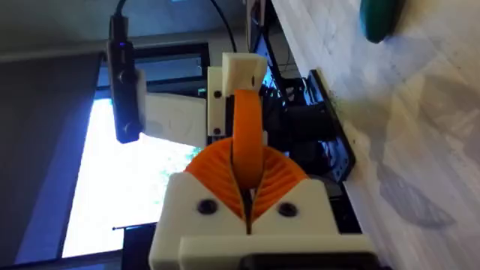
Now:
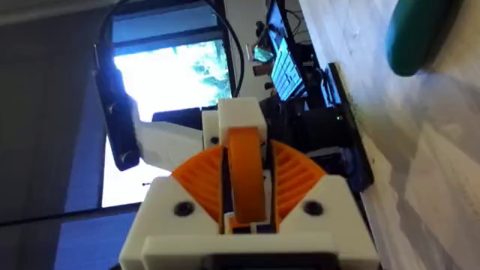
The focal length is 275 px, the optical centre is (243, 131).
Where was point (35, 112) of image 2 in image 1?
[3, 148]
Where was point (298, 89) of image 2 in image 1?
hidden
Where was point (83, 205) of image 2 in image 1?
[41, 256]
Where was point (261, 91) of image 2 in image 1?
hidden
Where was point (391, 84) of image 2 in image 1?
[367, 64]
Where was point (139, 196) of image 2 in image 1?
[105, 243]
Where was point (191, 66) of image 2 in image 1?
hidden
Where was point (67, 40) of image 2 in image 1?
[51, 79]
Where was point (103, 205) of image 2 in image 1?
[63, 255]
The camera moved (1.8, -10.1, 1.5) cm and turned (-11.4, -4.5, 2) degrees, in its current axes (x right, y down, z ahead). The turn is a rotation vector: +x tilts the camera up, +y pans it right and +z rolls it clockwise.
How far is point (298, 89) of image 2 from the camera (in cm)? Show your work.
Same point in image 1: hidden, so can't triangulate
Estimated depth: about 74.2 cm
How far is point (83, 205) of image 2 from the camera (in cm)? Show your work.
Same point in image 1: (41, 256)
Lens distortion: small
With the camera's turn undone = (41, 256) rotated by (11.4, 4.5, -2) degrees = (87, 196)
Parallax in y = 196 - 205 = -9 px, too small to triangulate
Estimated depth: about 242.0 cm
